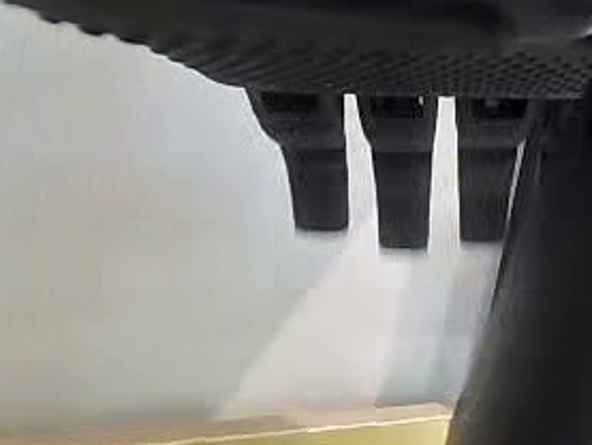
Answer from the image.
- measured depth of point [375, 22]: 6.3 centimeters
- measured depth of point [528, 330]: 6.5 centimeters
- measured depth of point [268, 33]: 6.9 centimeters
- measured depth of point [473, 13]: 5.8 centimeters
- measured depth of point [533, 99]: 8.5 centimeters
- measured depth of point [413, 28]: 6.3 centimeters
